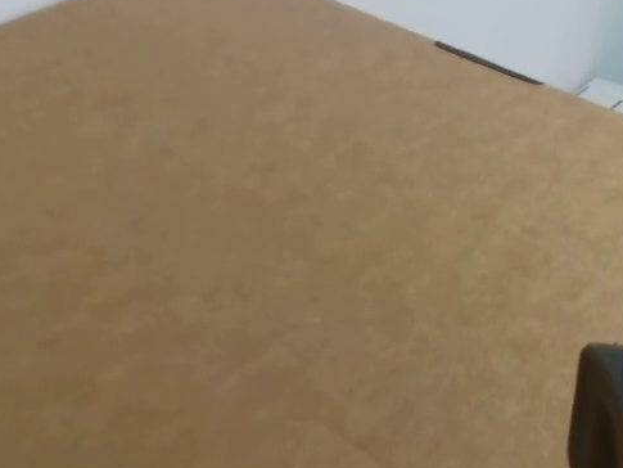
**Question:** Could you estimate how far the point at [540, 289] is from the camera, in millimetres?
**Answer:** 224

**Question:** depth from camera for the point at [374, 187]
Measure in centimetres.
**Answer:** 26.1

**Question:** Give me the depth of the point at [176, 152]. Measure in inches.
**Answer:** 10.8

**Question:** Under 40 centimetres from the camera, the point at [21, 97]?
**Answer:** yep

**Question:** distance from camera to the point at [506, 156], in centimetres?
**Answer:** 27.4

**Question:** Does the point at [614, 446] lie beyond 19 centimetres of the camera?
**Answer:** nope

